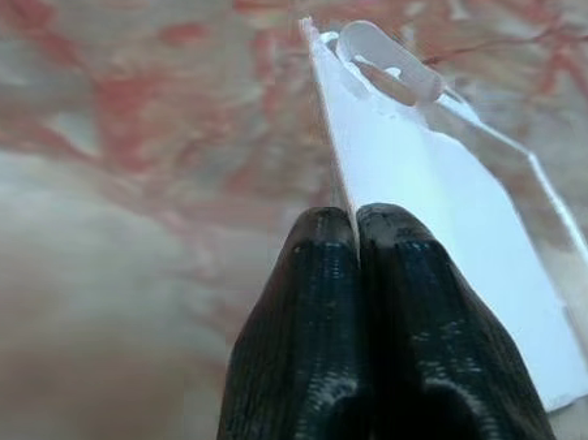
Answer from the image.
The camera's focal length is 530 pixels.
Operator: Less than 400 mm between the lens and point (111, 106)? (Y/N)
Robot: Y
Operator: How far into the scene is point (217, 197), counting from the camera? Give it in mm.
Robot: Looks like 190 mm.
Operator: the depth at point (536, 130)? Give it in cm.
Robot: About 24.2 cm from the camera.
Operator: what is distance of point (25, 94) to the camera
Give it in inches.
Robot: 8.4 in, roughly.
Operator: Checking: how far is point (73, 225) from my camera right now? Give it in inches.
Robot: I'd say 6.8 in.
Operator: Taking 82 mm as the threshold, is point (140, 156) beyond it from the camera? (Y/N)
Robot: Y
